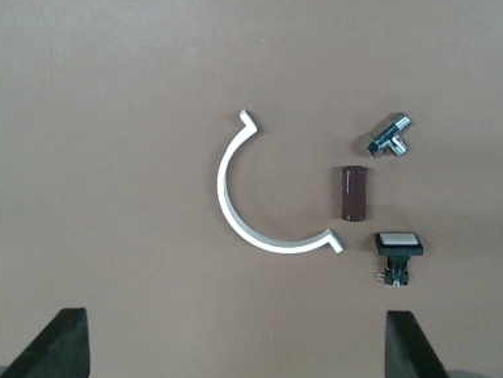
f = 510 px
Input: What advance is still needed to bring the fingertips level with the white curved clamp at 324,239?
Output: Looks like 42.2 cm.
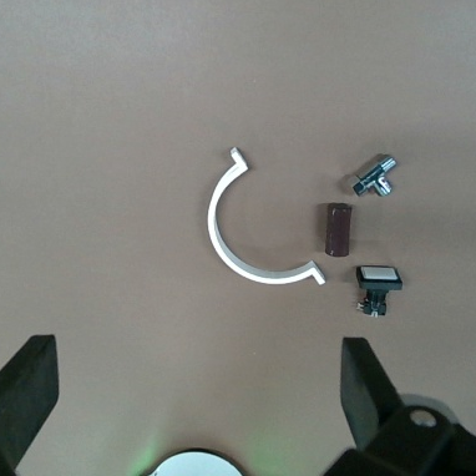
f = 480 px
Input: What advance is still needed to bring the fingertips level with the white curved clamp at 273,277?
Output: Looks like 43.3 cm.
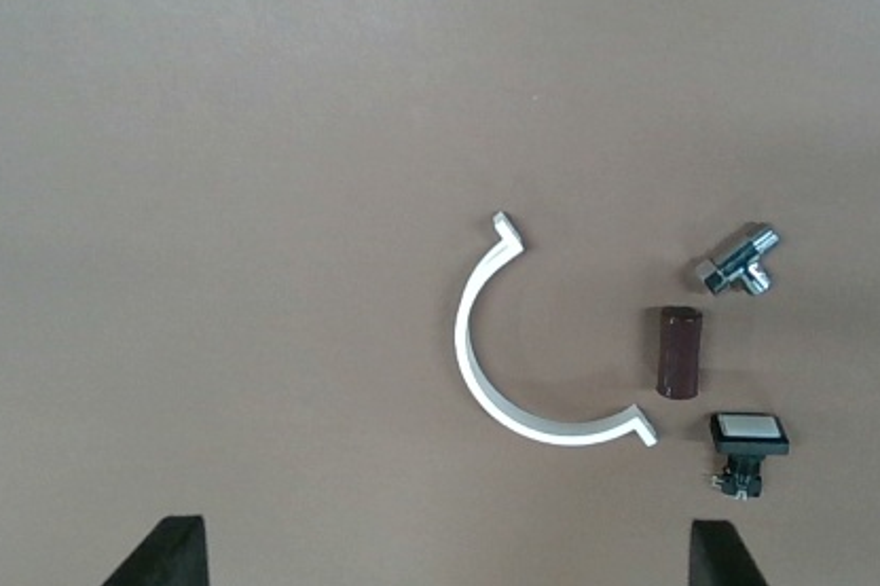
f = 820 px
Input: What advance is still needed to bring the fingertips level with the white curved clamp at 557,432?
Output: Looks like 42.7 cm.
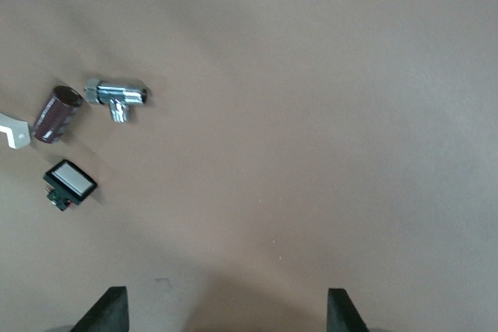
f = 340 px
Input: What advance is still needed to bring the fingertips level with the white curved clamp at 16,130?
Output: Looks like 22.0 cm.
